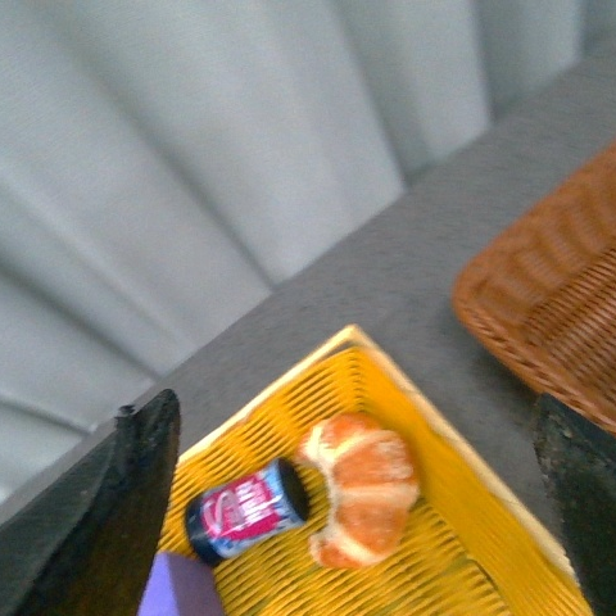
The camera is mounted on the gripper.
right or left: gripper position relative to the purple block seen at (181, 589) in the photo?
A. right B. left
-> A
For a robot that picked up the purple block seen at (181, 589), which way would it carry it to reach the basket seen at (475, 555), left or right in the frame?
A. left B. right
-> B
